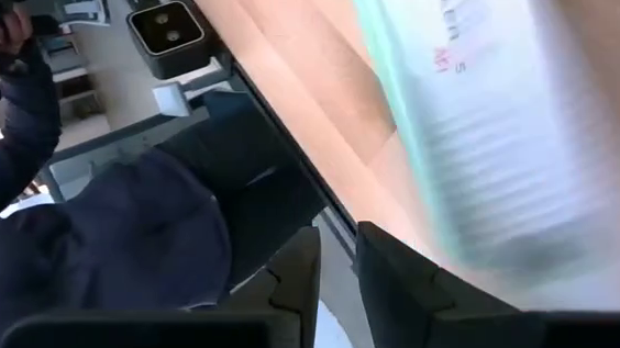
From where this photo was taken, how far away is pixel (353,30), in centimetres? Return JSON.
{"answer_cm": 15.4}
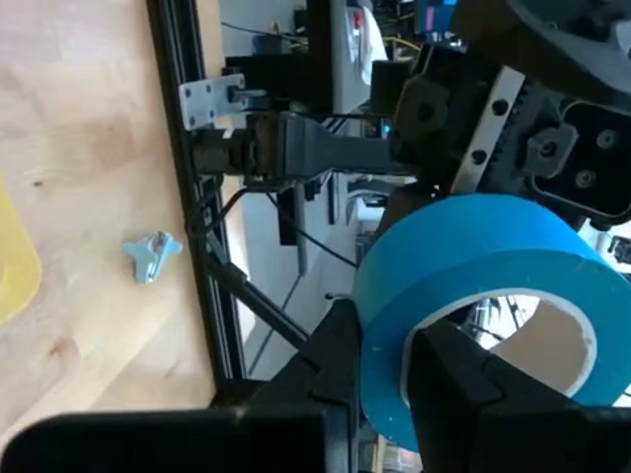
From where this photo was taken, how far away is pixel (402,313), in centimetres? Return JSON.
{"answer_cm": 8.6}
